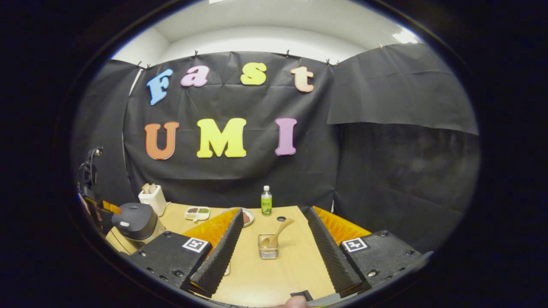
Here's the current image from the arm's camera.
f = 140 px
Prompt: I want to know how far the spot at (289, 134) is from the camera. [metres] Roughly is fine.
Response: 1.01 metres.

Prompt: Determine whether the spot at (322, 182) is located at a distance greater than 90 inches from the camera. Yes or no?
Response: No.

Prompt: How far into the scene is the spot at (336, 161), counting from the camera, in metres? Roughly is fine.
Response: 1.06 metres.

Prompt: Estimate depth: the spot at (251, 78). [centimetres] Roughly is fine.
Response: 91 centimetres.

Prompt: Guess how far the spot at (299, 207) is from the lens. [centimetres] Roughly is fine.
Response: 106 centimetres.

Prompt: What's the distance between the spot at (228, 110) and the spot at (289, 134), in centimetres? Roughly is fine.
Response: 49 centimetres.

